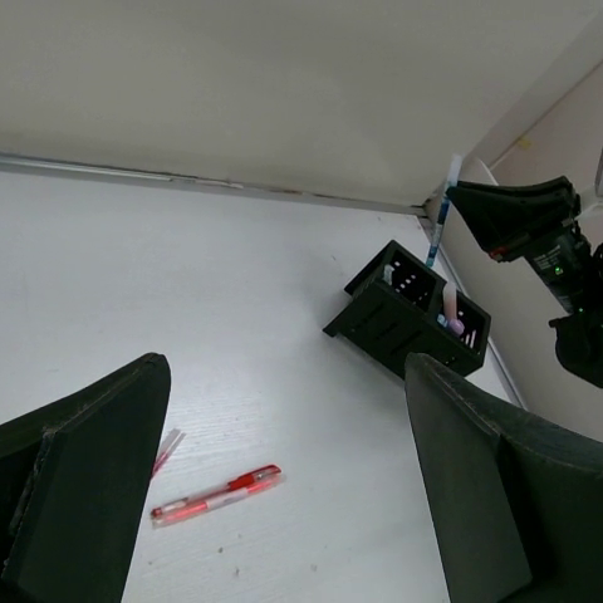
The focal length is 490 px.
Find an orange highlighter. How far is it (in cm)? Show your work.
Position in the image: (264, 478)
Edges: (152, 521), (280, 472)
Span in pixels = √((280 - 152)² + (521 - 472)²) = 137 px
True span ≈ 14.9 cm
Distance from the camera = focal length × true span / span in pixels = 490 × 14.9 / 137 = 53.3 cm
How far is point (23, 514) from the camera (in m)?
0.072
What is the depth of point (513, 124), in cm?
97.2
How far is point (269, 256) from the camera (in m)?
0.747
